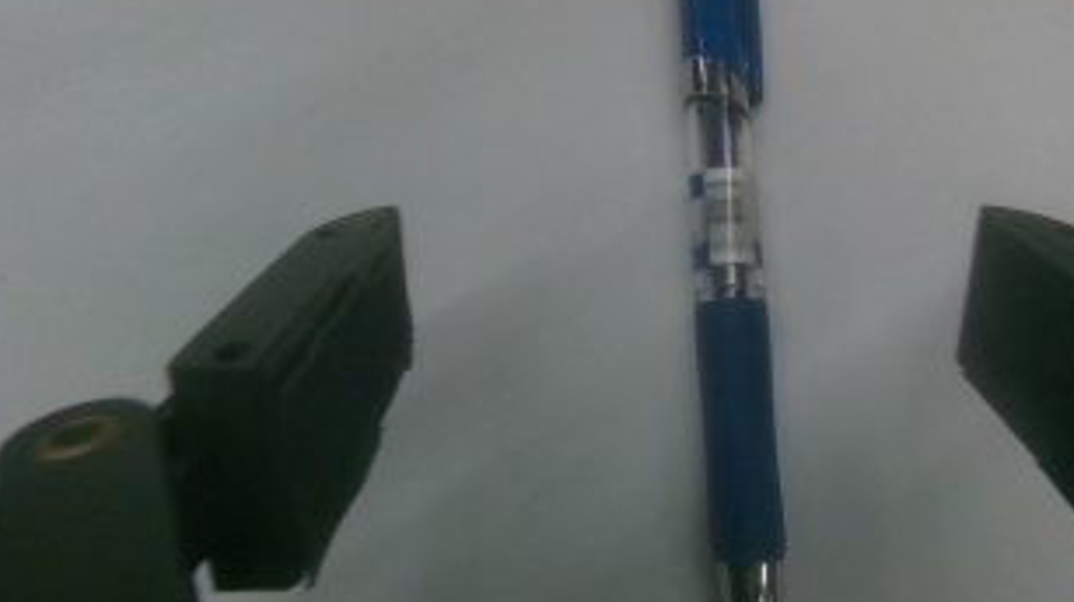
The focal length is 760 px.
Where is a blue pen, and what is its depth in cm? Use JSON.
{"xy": [732, 257], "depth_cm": 12.8}
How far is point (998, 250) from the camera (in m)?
0.09
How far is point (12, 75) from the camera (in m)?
0.14
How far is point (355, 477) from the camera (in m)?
0.08
